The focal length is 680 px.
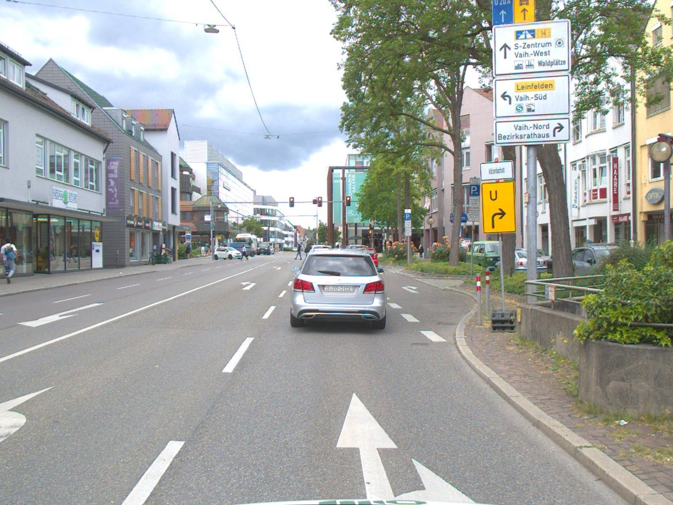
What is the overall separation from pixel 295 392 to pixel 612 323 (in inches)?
129

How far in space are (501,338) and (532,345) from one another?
5.79 ft

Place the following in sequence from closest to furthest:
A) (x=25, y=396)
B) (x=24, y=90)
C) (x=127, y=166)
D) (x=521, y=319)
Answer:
(x=25, y=396) < (x=521, y=319) < (x=24, y=90) < (x=127, y=166)

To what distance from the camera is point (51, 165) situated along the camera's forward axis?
34802mm

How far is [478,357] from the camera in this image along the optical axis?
9.59 m

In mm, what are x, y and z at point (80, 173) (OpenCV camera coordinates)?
(-14877, -4357, 39419)

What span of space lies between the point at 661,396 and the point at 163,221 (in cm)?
5635

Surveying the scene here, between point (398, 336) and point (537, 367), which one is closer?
point (537, 367)

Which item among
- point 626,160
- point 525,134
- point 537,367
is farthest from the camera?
point 626,160

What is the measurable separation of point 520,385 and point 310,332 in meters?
5.49

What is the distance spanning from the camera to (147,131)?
203ft

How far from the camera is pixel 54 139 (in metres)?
35.1

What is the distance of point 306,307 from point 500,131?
5266mm

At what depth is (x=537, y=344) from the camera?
390 inches

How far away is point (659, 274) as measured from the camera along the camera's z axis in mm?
5953

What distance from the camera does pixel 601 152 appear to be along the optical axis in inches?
1665

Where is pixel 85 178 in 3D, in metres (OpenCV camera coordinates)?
(-14.77, -4.13, 39.94)

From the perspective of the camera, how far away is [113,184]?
1705 inches

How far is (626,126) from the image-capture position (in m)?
39.3

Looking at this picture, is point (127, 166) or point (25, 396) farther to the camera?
point (127, 166)

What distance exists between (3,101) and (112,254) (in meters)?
19.4

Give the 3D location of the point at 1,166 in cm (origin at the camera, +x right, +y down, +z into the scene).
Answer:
(-1453, -357, 2951)

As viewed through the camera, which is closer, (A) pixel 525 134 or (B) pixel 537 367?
(B) pixel 537 367
